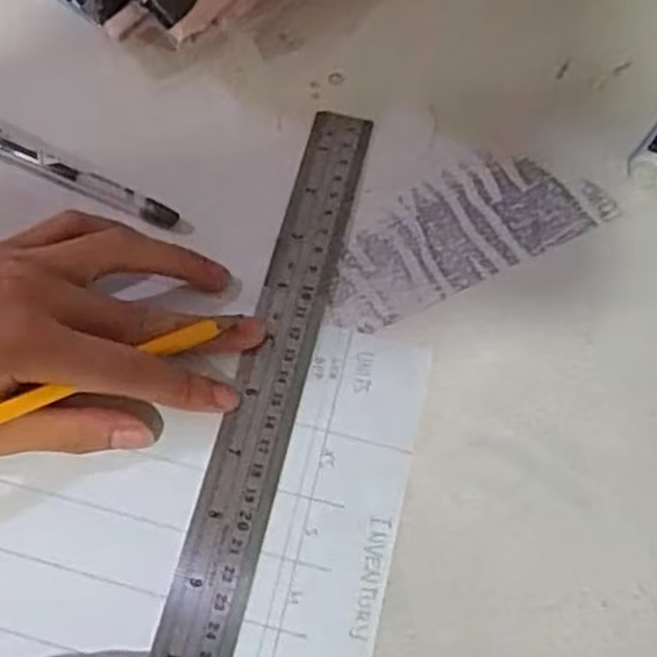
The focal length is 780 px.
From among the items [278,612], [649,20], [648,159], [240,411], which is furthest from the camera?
[649,20]

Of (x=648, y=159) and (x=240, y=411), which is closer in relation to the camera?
(x=240, y=411)

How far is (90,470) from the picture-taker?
29.2 cm

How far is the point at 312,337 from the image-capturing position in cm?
32.3

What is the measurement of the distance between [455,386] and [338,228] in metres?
0.086

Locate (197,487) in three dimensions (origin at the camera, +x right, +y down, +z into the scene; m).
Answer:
(-0.050, 0.060, 0.291)

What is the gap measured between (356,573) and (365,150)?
192mm

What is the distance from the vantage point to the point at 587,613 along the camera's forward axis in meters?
0.281

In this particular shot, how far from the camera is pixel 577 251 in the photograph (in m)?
0.351

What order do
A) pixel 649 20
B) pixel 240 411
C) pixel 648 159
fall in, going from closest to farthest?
pixel 240 411, pixel 648 159, pixel 649 20

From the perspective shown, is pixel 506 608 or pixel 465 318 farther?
pixel 465 318

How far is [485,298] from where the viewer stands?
339mm

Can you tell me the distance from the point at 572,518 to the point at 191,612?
14.3cm

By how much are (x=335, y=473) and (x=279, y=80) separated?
19.6 cm

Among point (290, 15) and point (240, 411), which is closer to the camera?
point (240, 411)

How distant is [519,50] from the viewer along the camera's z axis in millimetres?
403

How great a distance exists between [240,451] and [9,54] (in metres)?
0.240

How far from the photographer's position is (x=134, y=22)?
1.199ft

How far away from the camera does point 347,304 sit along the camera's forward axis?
13.09 inches

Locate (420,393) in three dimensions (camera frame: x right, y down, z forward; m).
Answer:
(0.036, 0.026, 0.317)

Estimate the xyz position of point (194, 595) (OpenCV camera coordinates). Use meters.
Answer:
(-0.048, 0.095, 0.273)

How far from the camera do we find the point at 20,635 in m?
0.264

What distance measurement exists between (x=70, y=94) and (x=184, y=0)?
0.070 meters
